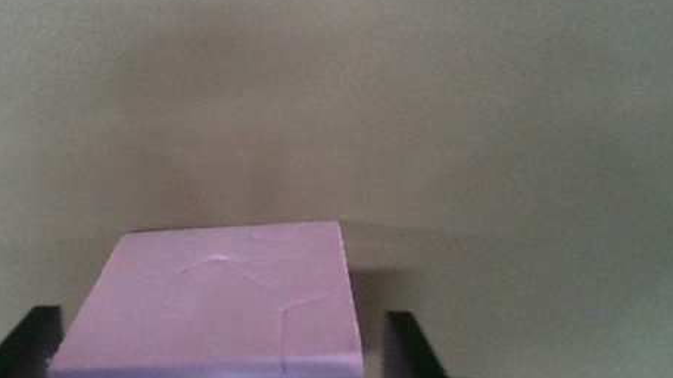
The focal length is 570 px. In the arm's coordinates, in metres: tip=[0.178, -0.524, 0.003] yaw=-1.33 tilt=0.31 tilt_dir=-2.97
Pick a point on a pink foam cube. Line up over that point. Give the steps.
Pink foam cube: at (212, 349)
Spot straight below the gripper: (226, 310)
Offset right in the picture ~ 0.003 m
Offset up in the picture ~ 0.036 m, after correcting for the viewing angle (in raw pixels, the point is below the landing spot)
Picture right, in the arm's axes = (cos(yaw), sin(yaw)) = (cos(-1.33), sin(-1.33)) = (0.238, -0.971)
Picture up, in the arm's axes = (-sin(yaw), cos(yaw)) = (0.971, 0.238)
Move = offset right * picture right + offset up * picture up = 0.003 * (0.238, -0.971) + 0.036 * (0.971, 0.238) = (0.036, 0.006) m
Goal = tip + move = (0.178, -0.524) + (0.036, 0.006) = (0.214, -0.518) m
Length of the move = sqrt(0.036**2 + 0.006**2) = 0.036 m
Lined up to begin with (within 0.02 m)? 0.036 >= 0.02, so no
